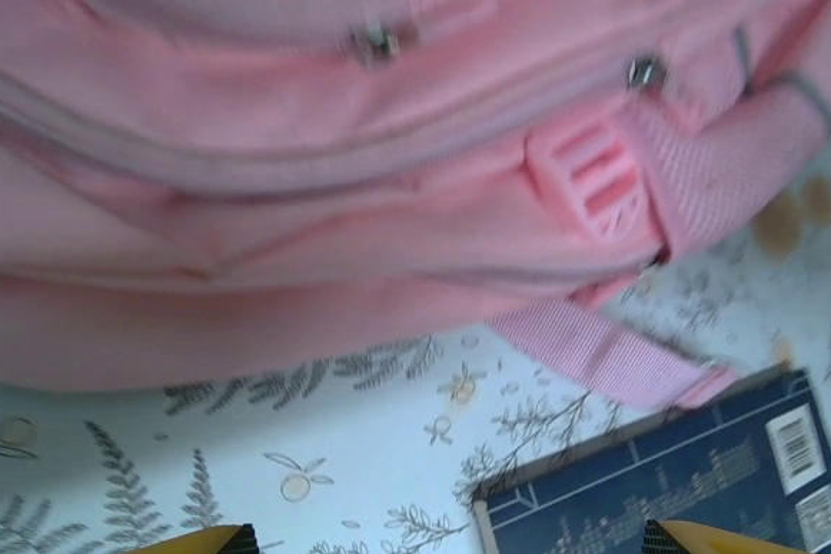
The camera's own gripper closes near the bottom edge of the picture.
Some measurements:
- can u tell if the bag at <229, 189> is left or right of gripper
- Should be left.
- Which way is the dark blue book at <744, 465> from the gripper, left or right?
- I'm going with right.
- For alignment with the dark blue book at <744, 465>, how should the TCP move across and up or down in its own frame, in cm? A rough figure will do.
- It's 13 cm right and 8 cm down.
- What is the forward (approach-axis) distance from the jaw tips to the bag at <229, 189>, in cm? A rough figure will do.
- 6 cm ahead.
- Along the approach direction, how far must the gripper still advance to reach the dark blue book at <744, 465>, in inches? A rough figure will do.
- That'd be 5 in.
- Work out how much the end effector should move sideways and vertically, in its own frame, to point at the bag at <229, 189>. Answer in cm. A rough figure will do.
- Move the gripper 5 cm left and 5 cm up.
